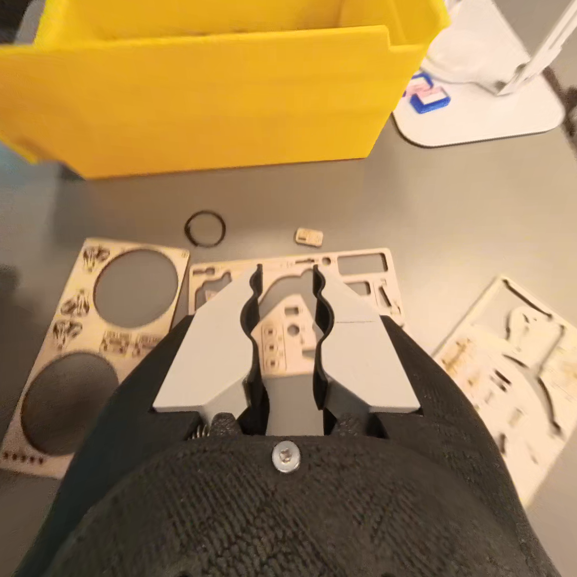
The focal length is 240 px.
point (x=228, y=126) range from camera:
18.0cm.
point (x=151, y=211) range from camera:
21.4cm.
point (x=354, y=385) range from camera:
6.9cm.
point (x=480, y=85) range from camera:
25.3cm.
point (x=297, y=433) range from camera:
16.6cm.
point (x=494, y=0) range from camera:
29.4cm.
